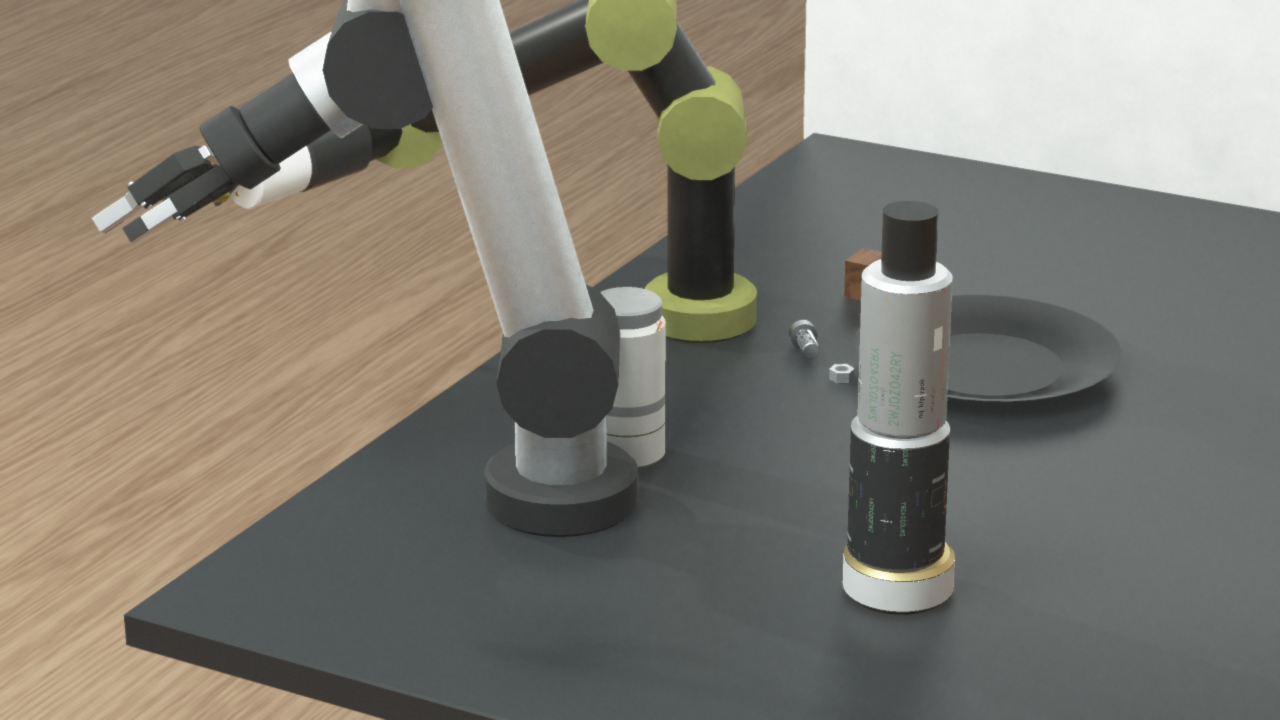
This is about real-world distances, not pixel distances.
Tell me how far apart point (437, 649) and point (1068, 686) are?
1.521 feet

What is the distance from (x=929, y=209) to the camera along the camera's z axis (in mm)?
2085

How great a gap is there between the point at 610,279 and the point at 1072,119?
566mm

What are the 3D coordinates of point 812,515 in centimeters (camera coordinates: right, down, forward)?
(14.0, 12.6, 233.1)

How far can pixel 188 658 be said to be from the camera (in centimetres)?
217.0

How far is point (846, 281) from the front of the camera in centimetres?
274.3

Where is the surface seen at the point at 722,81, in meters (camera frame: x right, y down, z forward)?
(0.075, -0.253, 2.614)

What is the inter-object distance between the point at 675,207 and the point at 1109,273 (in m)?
0.463

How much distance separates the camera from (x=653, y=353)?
2.366 metres

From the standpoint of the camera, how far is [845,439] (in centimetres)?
246.1

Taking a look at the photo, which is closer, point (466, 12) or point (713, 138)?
point (466, 12)

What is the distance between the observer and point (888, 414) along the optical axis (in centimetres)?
211.5

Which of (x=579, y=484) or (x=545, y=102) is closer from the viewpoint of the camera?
(x=579, y=484)

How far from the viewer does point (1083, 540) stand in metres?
2.290

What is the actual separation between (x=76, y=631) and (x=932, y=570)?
1734 millimetres

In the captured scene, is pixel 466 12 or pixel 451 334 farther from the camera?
pixel 451 334

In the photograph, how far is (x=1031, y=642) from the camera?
2140 mm
